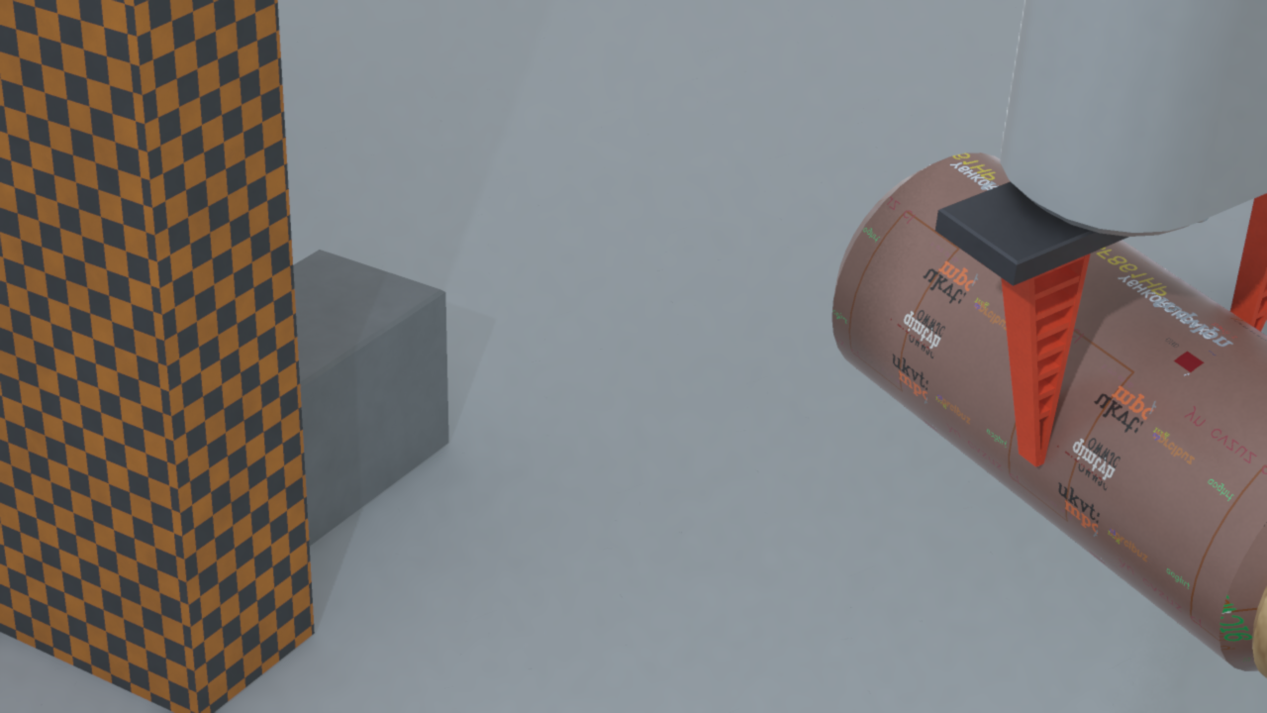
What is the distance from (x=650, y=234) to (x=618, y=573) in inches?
31.57

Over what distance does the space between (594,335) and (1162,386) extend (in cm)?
241.2

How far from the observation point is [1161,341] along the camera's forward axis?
49.9 cm

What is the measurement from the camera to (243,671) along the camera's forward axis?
88.65 inches

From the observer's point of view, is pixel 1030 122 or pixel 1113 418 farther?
pixel 1113 418

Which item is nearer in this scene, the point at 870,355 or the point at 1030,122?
the point at 1030,122

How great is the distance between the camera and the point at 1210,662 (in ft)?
7.669

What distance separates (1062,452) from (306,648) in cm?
189.1

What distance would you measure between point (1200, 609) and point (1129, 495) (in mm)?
28

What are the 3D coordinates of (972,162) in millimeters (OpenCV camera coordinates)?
(81, -46, 552)

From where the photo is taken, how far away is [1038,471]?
512mm

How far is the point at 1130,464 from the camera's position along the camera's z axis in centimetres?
49.0

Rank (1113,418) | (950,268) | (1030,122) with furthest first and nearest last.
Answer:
(950,268) → (1113,418) → (1030,122)

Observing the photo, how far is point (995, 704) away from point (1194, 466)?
1.835 metres

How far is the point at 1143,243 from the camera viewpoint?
315.5 centimetres

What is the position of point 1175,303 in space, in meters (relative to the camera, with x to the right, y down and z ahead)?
(0.120, -0.012, 0.509)

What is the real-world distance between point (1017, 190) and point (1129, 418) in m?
0.060

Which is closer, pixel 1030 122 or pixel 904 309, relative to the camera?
pixel 1030 122

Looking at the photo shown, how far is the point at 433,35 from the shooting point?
147.63 inches

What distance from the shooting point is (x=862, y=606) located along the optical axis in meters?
2.409

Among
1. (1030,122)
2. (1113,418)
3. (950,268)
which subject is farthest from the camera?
(950,268)

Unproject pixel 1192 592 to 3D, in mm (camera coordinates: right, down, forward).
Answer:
(117, 49, 483)

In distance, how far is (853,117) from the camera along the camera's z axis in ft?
11.487
